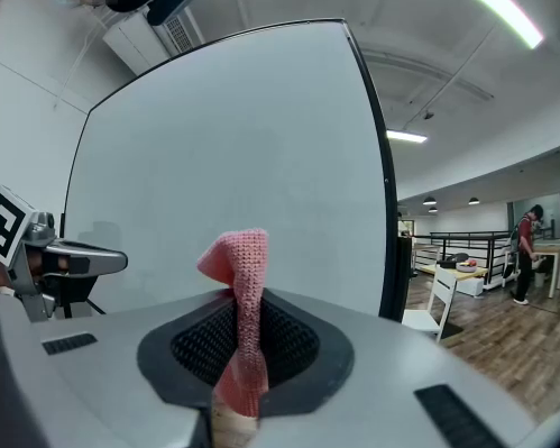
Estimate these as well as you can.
What's the range from the camera to the panel near (233, 138)? The depth is 30.8 centimetres.
Compute the depth of the knit clearly near (242, 304) in camera coordinates. Close to 9.2 centimetres.
please estimate depth for pixel (337, 239) Somewhere near 27.7 centimetres.
distance from camera to pixel (231, 63)? Depth: 31.6 centimetres.
Give the depth of pixel (198, 289) relative to the camera. Somewhere near 31.1 centimetres.
depth from camera for pixel (106, 263) Close to 14.4 centimetres.
how far away is the knit clearly near (242, 304) from the panel near (233, 138) About 31.5 centimetres, straight-line.
From where this photo was taken, how far away is pixel (138, 79)? I'd say 37.2 centimetres.
